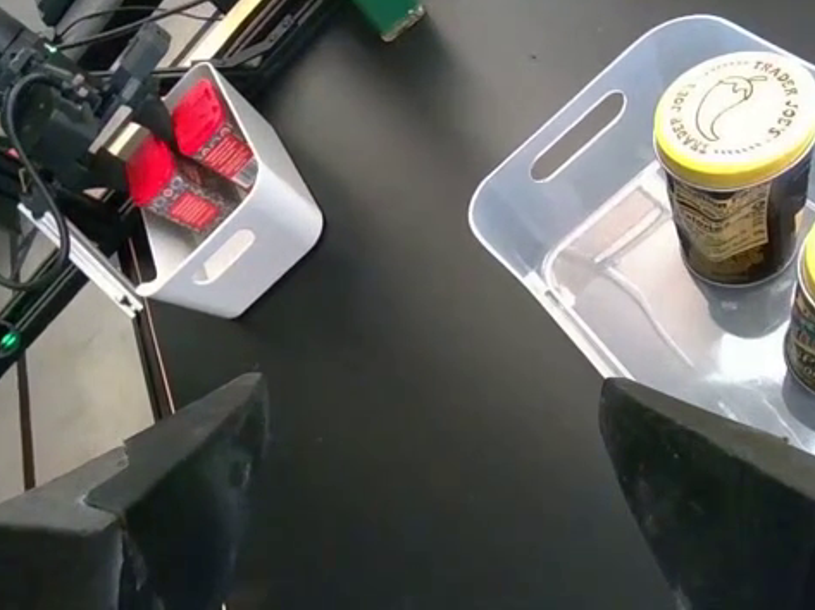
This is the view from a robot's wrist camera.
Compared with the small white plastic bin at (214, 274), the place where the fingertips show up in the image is lower.
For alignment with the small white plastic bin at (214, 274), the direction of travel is left.
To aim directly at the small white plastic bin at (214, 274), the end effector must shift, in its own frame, down.
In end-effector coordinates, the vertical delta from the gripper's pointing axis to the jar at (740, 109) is 0.05 m up.
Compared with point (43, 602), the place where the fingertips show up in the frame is higher.
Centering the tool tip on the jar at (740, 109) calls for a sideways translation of 0.11 m to the right.
